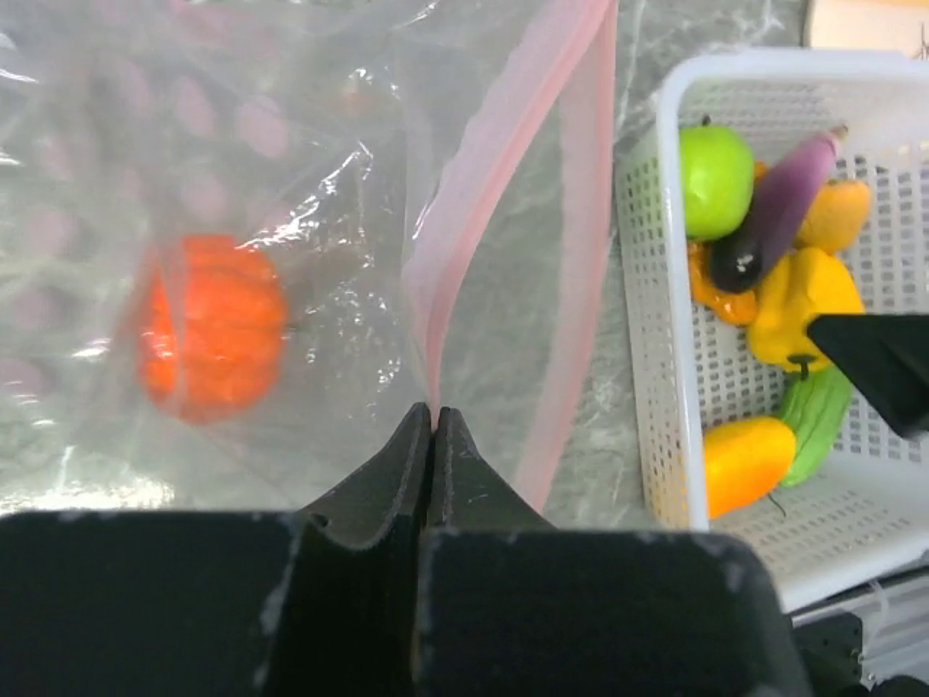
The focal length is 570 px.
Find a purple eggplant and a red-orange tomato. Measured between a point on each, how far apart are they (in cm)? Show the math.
Purple eggplant: pixel (743, 254), depth ~ 38.4 cm
Red-orange tomato: pixel (224, 349), depth ~ 31.1 cm
Gap across the image ~ 32.9 cm
Depth gap = 38.4 - 31.1 = 7.3 cm
Straight-line distance = sqrt(gap across the image**2 + depth gap**2) = sqrt(32.9**2 + 7.3**2) = 33.7 cm
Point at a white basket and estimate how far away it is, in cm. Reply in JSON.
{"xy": [857, 523], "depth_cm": 43.9}
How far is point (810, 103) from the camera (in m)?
0.37
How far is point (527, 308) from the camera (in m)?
0.41
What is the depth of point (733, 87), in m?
0.34
